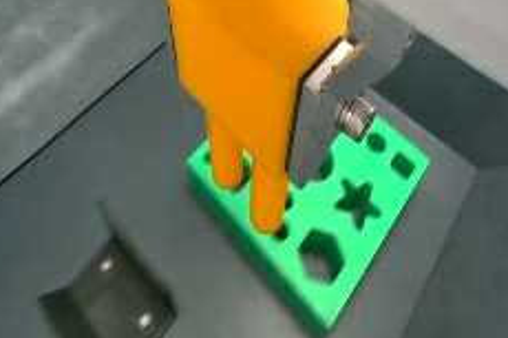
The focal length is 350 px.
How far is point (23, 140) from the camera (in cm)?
50.4
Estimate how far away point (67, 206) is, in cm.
48.1
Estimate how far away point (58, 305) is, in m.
0.396
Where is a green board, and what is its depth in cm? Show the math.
Position in the image: (332, 228)
Opposite edges: (245, 254), (394, 130)
Span in pixels = sqrt((394 - 245)^2 + (254 - 130)^2) = 194 px
Actual span: about 24.3 cm
Distance from the camera = focal length * actual span / span in pixels = 350 * 24.3 / 194 = 43.8 cm
